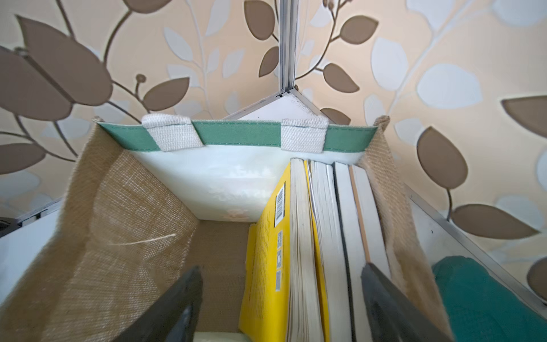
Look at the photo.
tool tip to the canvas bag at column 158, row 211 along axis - 5 in
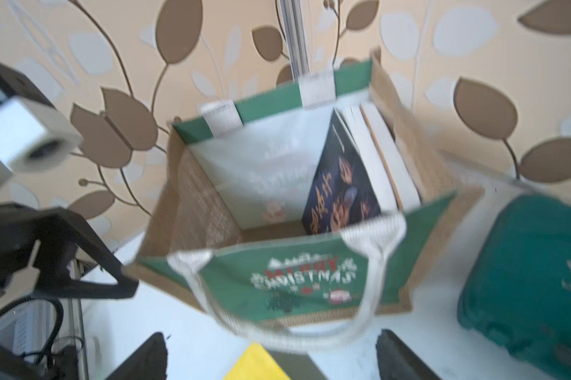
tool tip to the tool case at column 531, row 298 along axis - 5 in
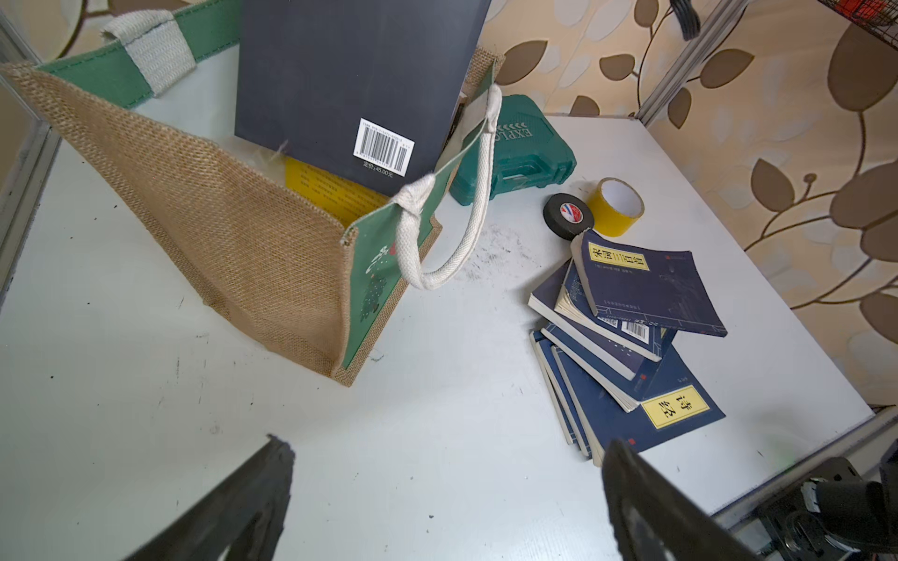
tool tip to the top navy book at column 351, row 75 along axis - 8 in
